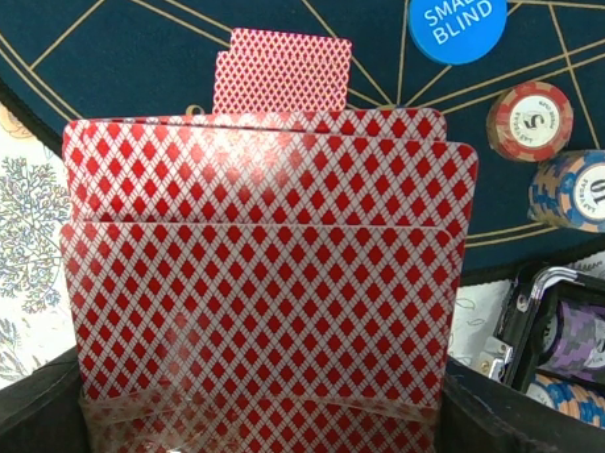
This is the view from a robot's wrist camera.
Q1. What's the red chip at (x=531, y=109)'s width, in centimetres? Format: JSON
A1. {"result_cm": 4.3}

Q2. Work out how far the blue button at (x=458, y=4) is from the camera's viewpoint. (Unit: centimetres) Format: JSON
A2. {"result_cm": 29.0}

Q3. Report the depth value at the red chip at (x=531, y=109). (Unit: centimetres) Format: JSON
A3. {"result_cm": 29.1}

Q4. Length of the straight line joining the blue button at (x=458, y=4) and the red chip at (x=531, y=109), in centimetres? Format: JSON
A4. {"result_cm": 6.6}

